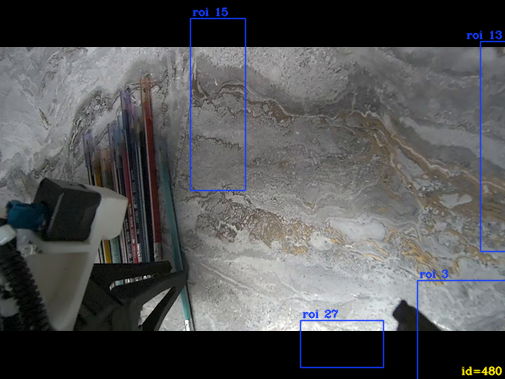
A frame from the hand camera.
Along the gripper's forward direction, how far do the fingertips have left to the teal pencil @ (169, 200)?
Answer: about 18.6 cm
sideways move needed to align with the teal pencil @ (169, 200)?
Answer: left 10.4 cm
